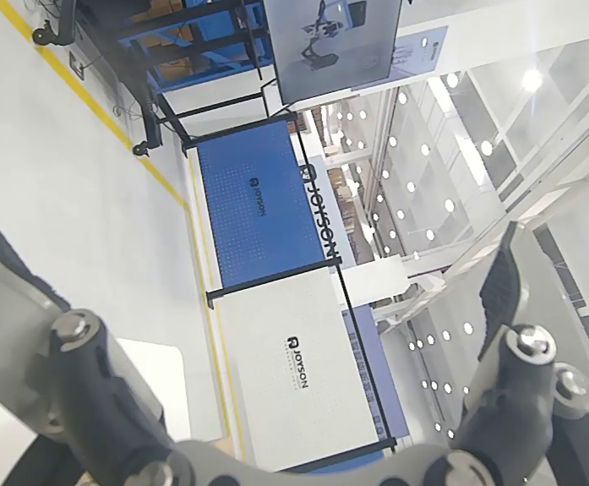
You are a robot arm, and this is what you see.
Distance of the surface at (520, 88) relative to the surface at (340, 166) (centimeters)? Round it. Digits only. 294
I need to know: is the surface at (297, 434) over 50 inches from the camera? Yep
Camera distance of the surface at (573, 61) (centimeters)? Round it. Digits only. 449
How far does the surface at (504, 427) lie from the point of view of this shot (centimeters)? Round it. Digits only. 7
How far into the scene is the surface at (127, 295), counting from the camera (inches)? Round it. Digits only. 81
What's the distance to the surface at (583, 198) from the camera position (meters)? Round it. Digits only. 5.30
